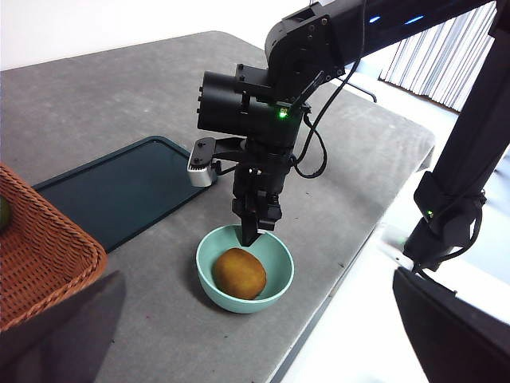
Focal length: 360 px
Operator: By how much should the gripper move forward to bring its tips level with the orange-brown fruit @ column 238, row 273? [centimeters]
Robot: Roughly 27 centimeters
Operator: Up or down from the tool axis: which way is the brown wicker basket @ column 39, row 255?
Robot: Down
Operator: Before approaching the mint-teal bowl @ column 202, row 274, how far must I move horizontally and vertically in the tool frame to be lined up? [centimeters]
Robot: Left: 7 centimeters; down: 16 centimeters
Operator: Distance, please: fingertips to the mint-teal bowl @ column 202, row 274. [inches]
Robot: Roughly 12 inches
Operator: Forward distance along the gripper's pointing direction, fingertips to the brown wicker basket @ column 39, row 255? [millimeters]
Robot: Roughly 271 millimeters
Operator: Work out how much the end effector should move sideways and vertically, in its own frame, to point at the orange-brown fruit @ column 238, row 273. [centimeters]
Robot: Left: 3 centimeters; down: 17 centimeters
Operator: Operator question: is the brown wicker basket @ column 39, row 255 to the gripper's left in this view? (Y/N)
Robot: Y
